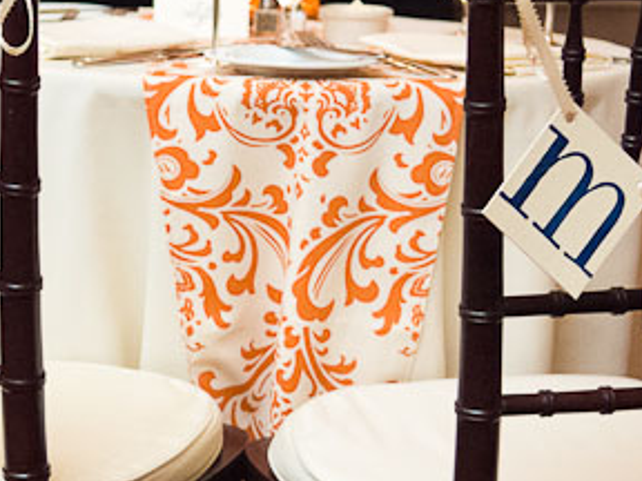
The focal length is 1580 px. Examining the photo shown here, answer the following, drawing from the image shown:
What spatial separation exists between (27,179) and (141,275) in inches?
21.3

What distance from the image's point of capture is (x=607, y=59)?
71.9 inches

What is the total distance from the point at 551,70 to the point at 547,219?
112 millimetres

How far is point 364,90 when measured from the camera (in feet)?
5.14

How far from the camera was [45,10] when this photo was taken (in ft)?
6.71

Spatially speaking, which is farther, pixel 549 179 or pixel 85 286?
pixel 85 286

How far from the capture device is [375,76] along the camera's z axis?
1.65 m

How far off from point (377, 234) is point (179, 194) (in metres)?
0.20

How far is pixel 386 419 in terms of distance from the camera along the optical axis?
1435 mm

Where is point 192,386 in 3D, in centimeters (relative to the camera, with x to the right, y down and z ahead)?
(-13, 14, 155)

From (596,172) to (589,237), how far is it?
4 cm

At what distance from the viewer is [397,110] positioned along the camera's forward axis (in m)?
1.57

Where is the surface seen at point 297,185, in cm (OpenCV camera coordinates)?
(-2, -5, 158)

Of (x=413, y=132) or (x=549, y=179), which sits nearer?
(x=549, y=179)

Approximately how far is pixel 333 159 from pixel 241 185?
3.8 inches

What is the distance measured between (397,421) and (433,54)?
0.47m

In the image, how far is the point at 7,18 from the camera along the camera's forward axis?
1089mm

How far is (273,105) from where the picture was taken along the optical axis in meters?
1.56

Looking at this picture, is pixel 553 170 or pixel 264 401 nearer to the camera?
pixel 553 170

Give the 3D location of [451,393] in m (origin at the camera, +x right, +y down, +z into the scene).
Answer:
(0.12, 0.15, 1.51)

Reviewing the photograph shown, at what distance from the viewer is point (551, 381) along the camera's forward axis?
5.01 feet
